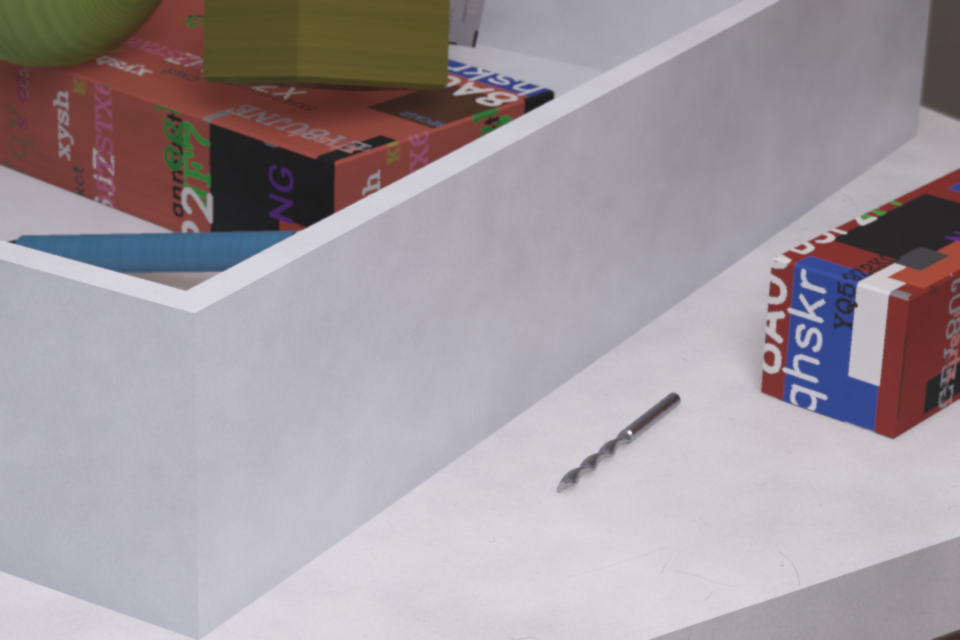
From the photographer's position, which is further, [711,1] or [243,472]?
[711,1]

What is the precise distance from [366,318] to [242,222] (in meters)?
0.163

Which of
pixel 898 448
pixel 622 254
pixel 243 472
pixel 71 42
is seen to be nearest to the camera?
pixel 243 472

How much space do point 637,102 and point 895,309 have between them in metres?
0.089

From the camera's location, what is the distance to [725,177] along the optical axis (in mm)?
736

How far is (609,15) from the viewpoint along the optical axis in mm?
904

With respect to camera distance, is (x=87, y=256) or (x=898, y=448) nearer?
(x=898, y=448)

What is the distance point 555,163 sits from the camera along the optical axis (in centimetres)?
64.2

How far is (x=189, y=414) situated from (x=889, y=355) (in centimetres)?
19.6

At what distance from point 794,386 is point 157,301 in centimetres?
20.3

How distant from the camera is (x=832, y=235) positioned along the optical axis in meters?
0.672

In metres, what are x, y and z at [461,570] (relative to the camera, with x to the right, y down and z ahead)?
(-0.004, 0.056, 0.581)

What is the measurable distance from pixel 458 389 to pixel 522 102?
0.155 meters

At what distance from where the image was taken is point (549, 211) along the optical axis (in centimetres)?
64.5

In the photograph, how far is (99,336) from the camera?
1.756 feet

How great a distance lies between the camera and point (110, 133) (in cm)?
76.3

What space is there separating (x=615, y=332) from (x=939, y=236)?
0.089 meters

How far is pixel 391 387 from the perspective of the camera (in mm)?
596

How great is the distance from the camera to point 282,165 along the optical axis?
71.7 centimetres

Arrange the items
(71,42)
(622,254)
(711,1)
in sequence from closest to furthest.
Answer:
(622,254) < (71,42) < (711,1)

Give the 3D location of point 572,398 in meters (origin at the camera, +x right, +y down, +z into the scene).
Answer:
(0.024, 0.020, 0.667)

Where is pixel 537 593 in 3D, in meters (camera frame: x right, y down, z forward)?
(0.013, 0.060, 0.572)

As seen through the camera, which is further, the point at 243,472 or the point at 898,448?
the point at 898,448
